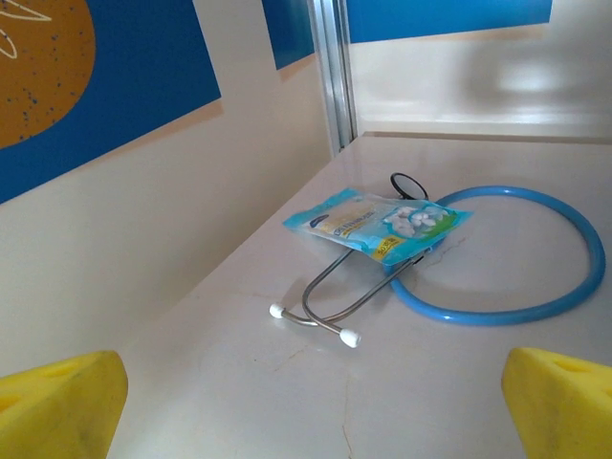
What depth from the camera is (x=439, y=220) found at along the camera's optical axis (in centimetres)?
30.3

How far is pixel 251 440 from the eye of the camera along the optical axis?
21.7 cm

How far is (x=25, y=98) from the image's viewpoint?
247 mm

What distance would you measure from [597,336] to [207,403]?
0.250 m

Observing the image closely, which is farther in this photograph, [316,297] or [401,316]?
[316,297]

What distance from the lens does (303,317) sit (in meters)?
0.287

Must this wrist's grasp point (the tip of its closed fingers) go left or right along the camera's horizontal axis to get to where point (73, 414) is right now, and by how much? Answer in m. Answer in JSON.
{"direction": "left", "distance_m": 0.049}

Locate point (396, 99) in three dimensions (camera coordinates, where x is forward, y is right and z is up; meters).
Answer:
(0.561, 0.135, 0.193)

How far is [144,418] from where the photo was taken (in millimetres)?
241

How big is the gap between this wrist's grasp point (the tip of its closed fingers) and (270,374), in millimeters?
173

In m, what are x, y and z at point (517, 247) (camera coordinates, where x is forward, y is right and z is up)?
(0.312, 0.176, -0.015)

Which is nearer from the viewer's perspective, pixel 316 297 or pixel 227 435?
pixel 227 435

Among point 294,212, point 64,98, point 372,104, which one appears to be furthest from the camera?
point 372,104

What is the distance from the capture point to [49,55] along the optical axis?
10.05 inches

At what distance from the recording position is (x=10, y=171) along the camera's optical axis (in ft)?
0.807

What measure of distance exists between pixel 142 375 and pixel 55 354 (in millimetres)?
77

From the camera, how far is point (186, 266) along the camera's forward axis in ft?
1.257

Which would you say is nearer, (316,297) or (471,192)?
(316,297)

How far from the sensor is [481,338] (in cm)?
24.5

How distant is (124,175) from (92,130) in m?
0.043

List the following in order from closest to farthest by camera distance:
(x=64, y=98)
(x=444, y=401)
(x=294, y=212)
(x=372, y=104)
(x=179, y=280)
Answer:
1. (x=444, y=401)
2. (x=64, y=98)
3. (x=179, y=280)
4. (x=294, y=212)
5. (x=372, y=104)

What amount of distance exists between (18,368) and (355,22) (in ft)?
1.797

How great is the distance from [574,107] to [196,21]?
447 millimetres

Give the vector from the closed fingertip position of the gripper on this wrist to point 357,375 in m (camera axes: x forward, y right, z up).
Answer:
(0.147, 0.031, -0.059)

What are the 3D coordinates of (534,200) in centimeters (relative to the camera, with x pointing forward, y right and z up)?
(36.0, 21.9, 2.8)

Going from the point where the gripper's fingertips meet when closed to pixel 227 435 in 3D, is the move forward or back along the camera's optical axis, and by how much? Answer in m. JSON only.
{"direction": "forward", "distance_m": 0.128}

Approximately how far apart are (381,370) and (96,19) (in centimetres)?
32.3
